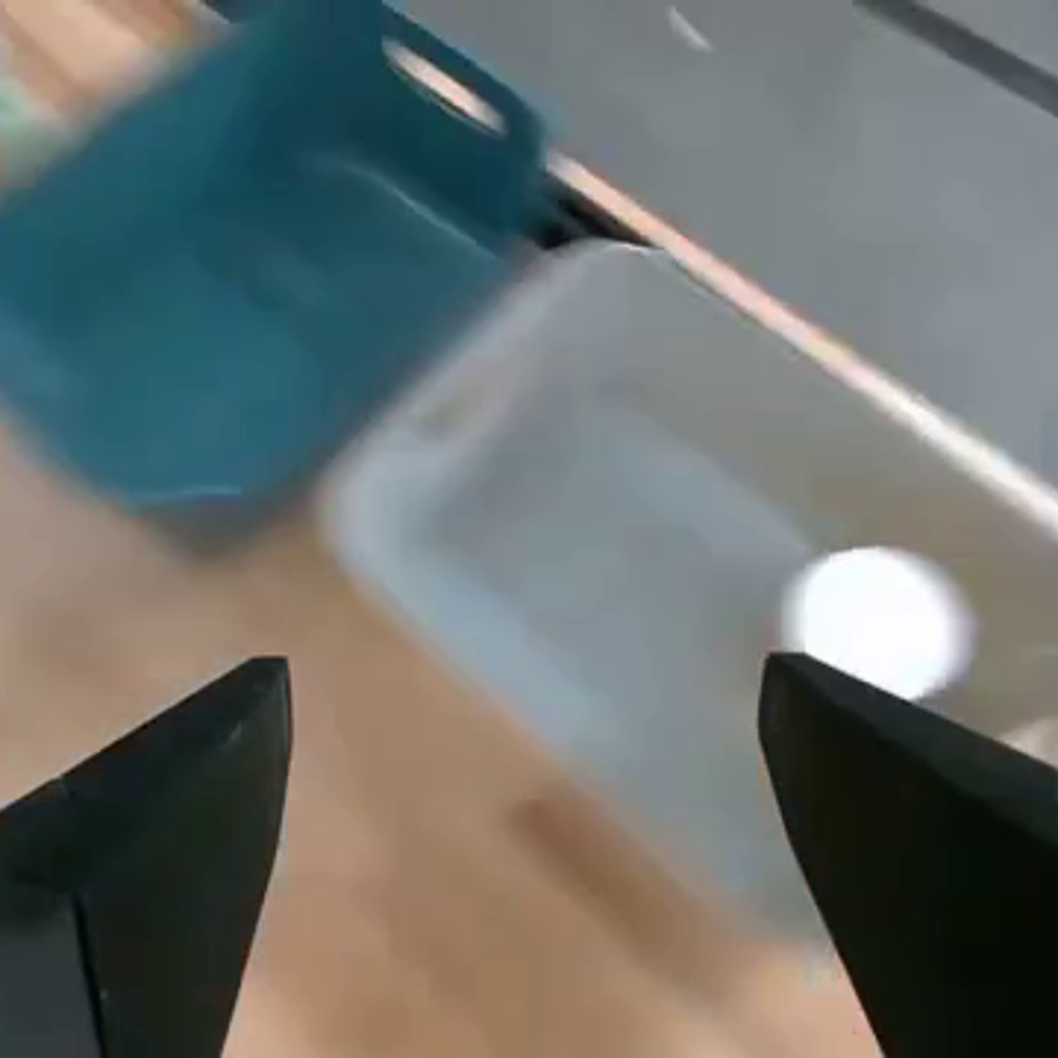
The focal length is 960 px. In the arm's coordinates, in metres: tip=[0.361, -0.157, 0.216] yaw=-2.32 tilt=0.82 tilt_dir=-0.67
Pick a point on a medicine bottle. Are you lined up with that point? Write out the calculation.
Medicine bottle: pixel (871, 615)
Going straight down, the gripper lands at: (539, 888)
Error right in the image: about 0.099 m
Error up in the image: about 0.067 m
Image right, in the arm's axes = (cos(yaw), sin(yaw)) = (cos(-2.32), sin(-2.32)) = (-0.681, -0.732)
Image up, in the arm's axes = (-sin(yaw), cos(yaw)) = (0.732, -0.681)
Move = error right * image right + error up * image up = 0.099 * (-0.681, -0.732) + 0.067 * (0.732, -0.681) = (-0.018, -0.118) m
Goal = tip + move = (0.361, -0.157) + (-0.018, -0.118) = (0.343, -0.275) m
Length of the move = sqrt((-0.018)^2 + (-0.118)^2) = 0.119 m
Lined up (within 0.02 m)? 0.119 >= 0.02, so no
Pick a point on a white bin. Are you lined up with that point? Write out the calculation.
White bin: pixel (724, 636)
Going straight down, the gripper lands at: (539, 888)
Error right in the image: about 0.068 m
Error up in the image: about 0.082 m
Image right, in the arm's axes = (cos(yaw), sin(yaw)) = (cos(-2.32), sin(-2.32)) = (-0.681, -0.732)
Image up, in the arm's axes = (-sin(yaw), cos(yaw)) = (0.732, -0.681)
Move = error right * image right + error up * image up = 0.068 * (-0.681, -0.732) + 0.082 * (0.732, -0.681) = (0.014, -0.106) m
Goal = tip + move = (0.361, -0.157) + (0.014, -0.106) = (0.375, -0.263) m
Length of the move = sqrt(0.014^2 + (-0.106)^2) = 0.107 m
Lined up (within 0.02 m)? 0.107 >= 0.02, so no
